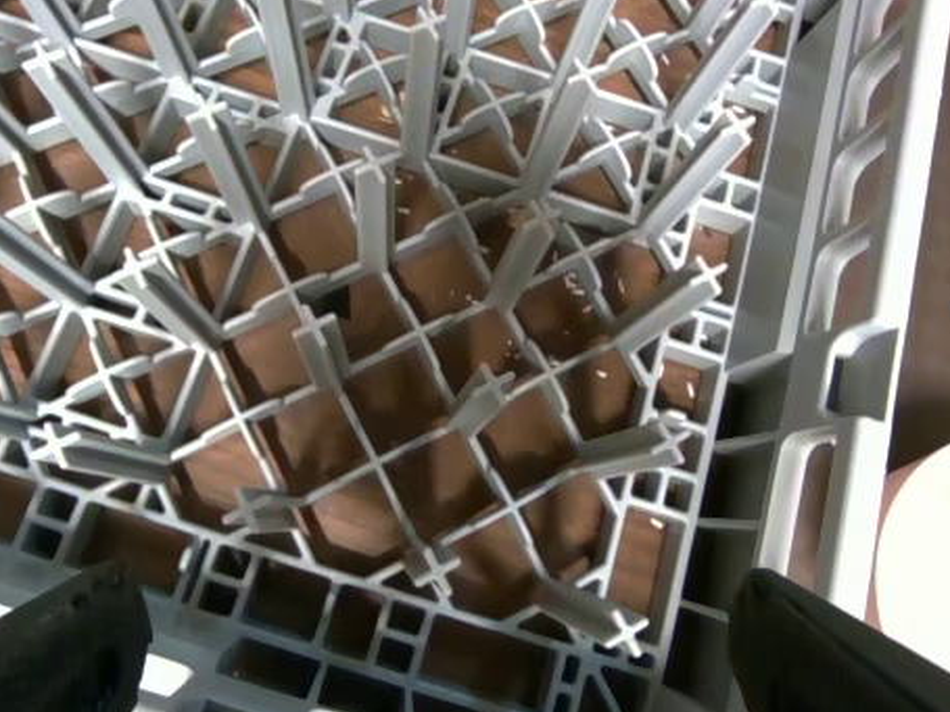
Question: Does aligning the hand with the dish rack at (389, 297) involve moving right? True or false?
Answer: False

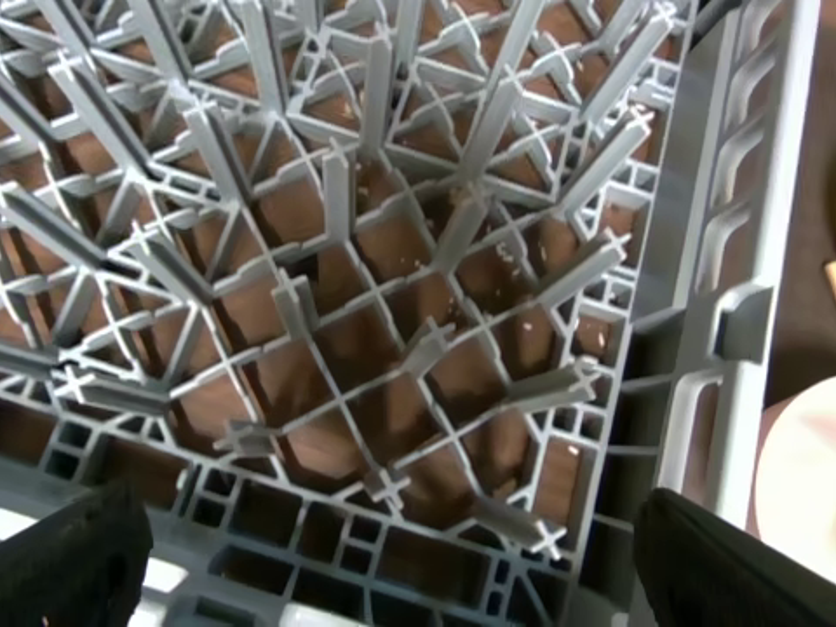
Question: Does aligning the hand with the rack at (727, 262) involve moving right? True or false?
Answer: True

